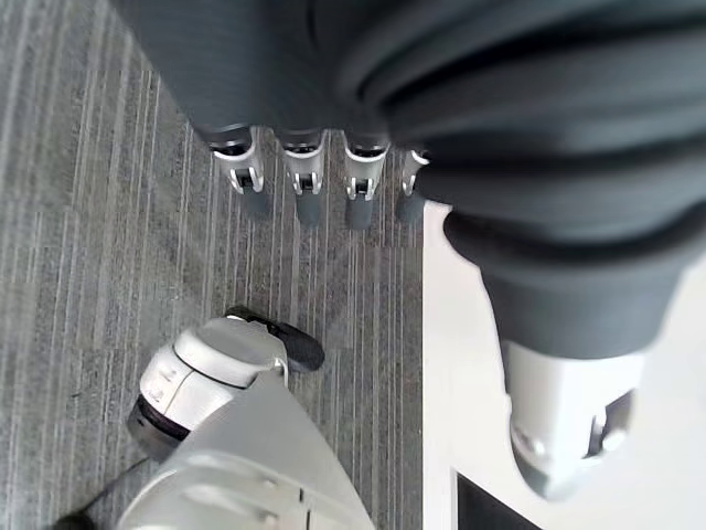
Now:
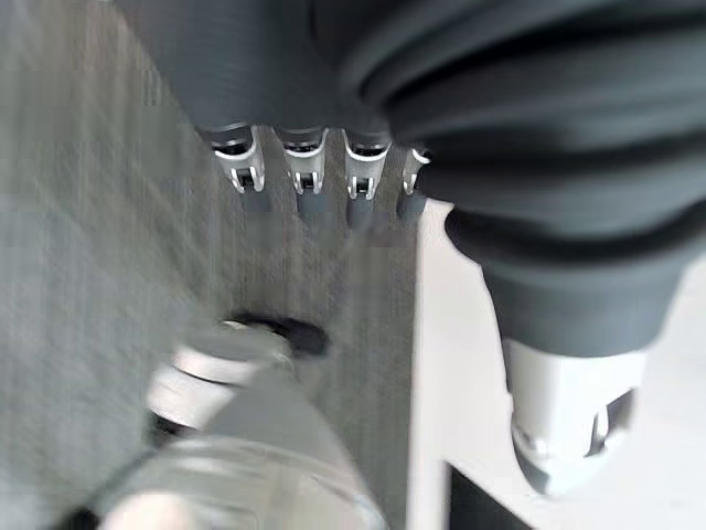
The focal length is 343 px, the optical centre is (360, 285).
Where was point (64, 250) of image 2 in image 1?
[58, 238]
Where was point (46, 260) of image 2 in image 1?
[39, 248]
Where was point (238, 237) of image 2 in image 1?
[238, 231]
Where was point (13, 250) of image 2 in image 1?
[6, 237]
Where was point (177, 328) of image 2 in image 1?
[170, 323]
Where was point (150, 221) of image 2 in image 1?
[148, 212]
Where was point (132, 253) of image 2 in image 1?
[128, 244]
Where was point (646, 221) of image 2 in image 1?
on the gripper
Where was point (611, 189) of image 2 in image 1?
on the gripper
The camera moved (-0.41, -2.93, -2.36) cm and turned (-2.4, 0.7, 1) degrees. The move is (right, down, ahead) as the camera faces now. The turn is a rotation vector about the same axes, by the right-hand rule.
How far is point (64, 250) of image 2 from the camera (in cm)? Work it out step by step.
In image 1: (58, 238)
Lens distortion: small
With the camera's turn undone = (58, 238) rotated by (2.4, -0.7, -1) degrees = (48, 228)
Parallax in y = 228 - 250 = -22 px
Pixels from centre = 228 - 285 = -57 px
Depth = (focal length · move down - pixels from centre · move ahead) / parallax = (343 · (-2.93) - (-57) · (-2.36)) / (-22) = (-1004.99 - 134.52) / (-22) = -1139.51 / (-22) = 51.8 cm
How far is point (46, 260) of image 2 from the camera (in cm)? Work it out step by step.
In image 1: (39, 248)
Lens distortion: small
With the camera's turn undone = (39, 248) rotated by (2.4, -0.7, -1) degrees = (29, 239)
Parallax in y = 239 - 260 = -21 px
Pixels from centre = 239 - 285 = -46 px
Depth = (focal length · move down - pixels from centre · move ahead) / parallax = (343 · (-2.93) - (-46) · (-2.36)) / (-21) = (-1004.99 - 108.56) / (-21) = -1113.55 / (-21) = 53.0 cm
